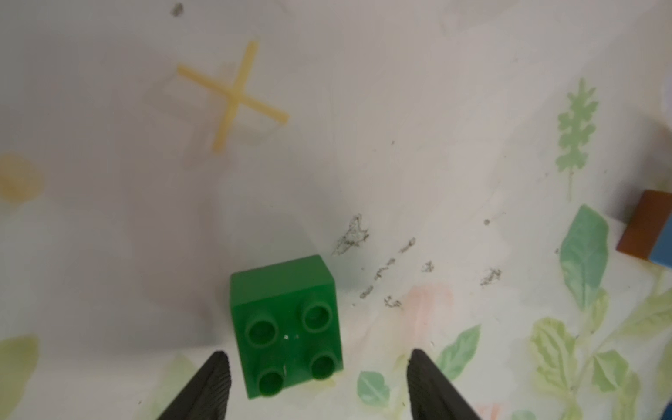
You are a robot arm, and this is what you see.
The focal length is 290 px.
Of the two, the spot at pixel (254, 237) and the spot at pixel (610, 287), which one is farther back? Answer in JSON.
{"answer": "spot at pixel (610, 287)"}
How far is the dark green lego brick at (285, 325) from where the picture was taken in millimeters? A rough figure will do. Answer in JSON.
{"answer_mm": 88}
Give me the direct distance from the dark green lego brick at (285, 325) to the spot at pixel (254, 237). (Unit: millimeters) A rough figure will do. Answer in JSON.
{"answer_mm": 29}
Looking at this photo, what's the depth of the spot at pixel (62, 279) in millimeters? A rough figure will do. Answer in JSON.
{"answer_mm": 84}
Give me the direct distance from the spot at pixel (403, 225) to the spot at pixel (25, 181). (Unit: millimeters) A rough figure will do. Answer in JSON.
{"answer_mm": 118}
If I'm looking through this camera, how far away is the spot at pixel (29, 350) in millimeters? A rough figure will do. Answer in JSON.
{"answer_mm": 86}
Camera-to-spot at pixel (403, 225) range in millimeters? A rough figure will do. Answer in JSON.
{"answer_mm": 115}
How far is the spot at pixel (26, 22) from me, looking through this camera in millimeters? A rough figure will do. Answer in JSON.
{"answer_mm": 69}
